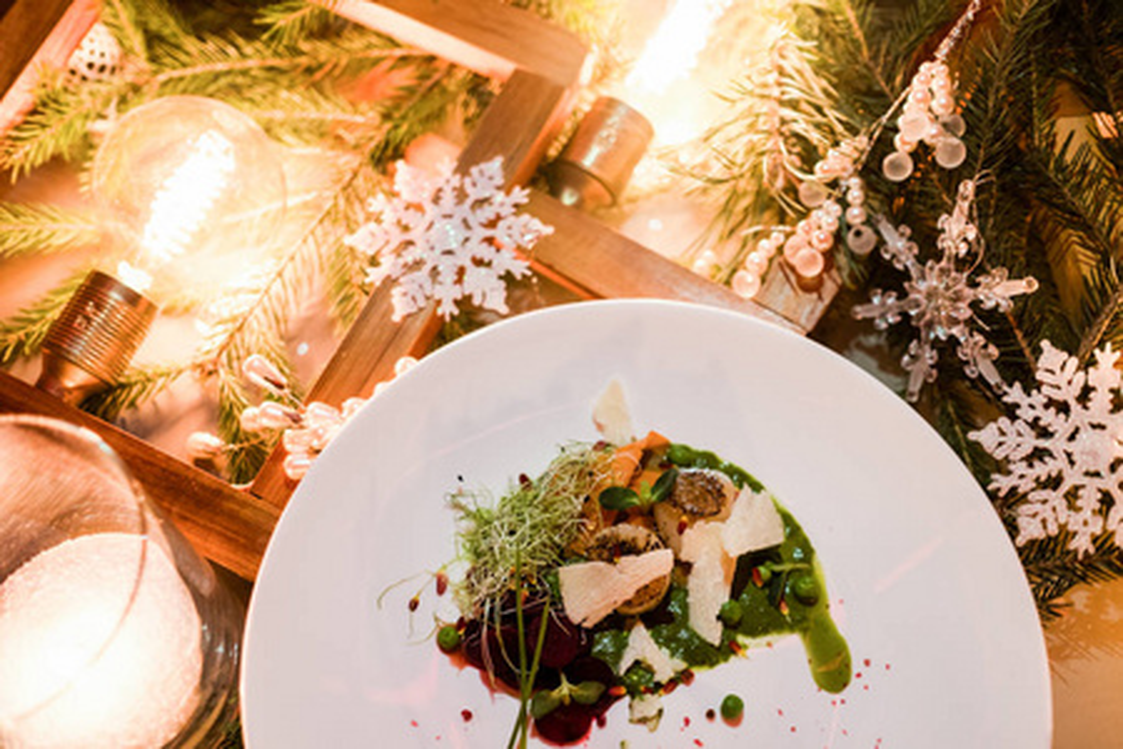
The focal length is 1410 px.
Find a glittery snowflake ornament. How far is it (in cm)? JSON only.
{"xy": [944, 295], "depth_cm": 57.8}
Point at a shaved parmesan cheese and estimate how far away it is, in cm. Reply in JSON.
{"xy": [707, 577], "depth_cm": 54.3}
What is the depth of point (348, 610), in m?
0.531
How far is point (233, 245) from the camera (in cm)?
63.2
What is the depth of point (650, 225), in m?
0.648
